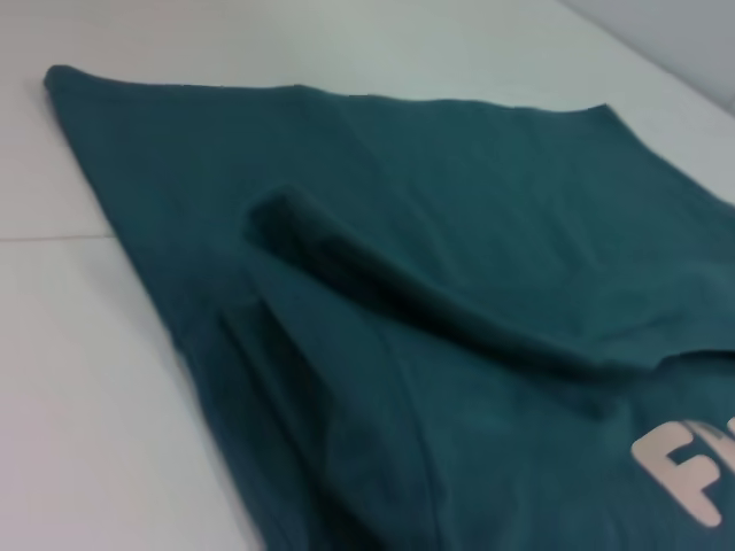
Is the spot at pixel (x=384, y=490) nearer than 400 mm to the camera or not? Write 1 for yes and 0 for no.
1

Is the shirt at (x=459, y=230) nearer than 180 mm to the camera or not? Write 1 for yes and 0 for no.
0

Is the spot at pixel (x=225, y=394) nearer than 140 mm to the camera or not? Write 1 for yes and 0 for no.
0

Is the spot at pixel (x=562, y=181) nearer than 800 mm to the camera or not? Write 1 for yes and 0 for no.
1

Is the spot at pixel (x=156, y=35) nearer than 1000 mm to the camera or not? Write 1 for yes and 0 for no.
1

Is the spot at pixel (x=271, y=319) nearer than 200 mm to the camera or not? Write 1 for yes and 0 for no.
0

